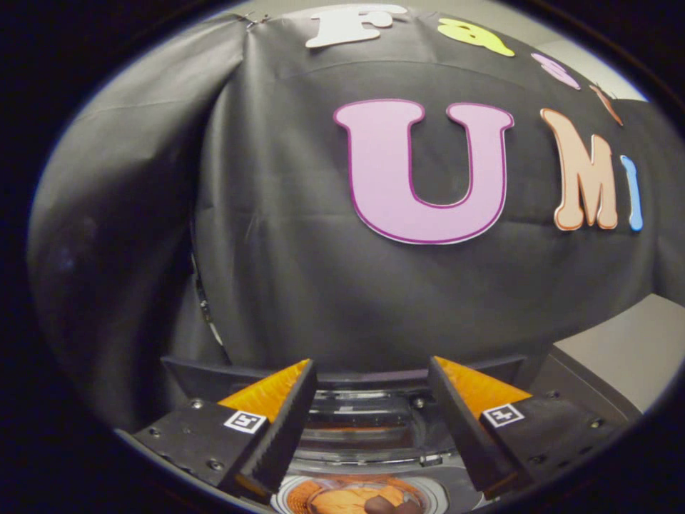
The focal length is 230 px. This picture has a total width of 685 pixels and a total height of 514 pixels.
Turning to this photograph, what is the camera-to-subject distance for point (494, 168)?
307 millimetres

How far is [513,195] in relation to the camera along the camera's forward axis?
1.036ft

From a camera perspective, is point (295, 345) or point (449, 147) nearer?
point (449, 147)

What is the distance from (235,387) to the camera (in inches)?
6.33

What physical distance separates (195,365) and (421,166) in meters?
0.429

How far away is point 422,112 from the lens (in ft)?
1.005

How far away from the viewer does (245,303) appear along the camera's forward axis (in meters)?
0.367

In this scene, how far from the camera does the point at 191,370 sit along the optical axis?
0.162m

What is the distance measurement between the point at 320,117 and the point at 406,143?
15.9cm

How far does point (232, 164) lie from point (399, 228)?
0.304m

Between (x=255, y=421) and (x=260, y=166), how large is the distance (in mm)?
397

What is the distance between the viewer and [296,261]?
400 mm

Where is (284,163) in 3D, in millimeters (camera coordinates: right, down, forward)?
(-104, -183, 364)

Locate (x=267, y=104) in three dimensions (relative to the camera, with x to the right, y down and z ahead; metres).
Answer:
(-0.147, -0.310, 0.316)

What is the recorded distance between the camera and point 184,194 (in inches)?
11.41

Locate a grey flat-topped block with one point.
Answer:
(626, 350)

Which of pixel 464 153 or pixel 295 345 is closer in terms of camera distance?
pixel 464 153
